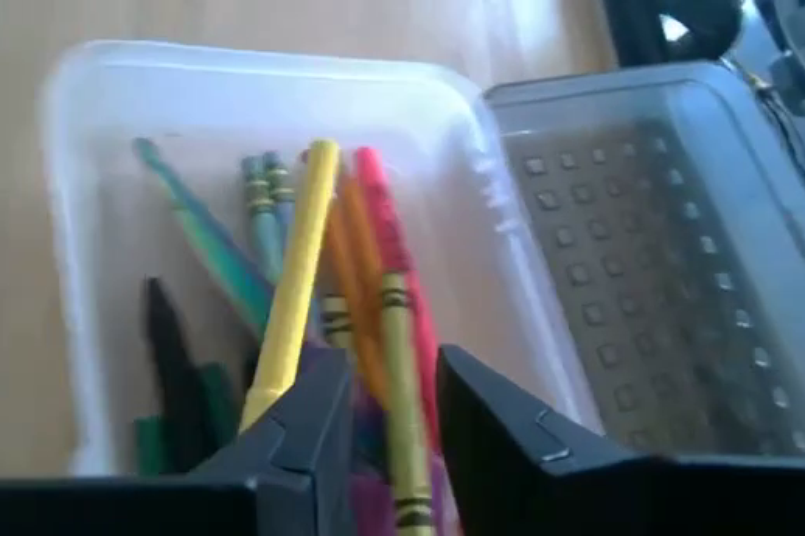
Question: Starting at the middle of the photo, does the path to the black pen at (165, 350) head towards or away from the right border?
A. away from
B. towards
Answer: A.

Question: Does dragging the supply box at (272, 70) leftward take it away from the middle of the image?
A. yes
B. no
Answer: A.

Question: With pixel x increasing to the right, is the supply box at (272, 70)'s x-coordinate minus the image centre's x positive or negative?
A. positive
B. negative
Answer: B.

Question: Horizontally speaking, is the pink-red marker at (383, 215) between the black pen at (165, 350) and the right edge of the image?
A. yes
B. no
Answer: A.

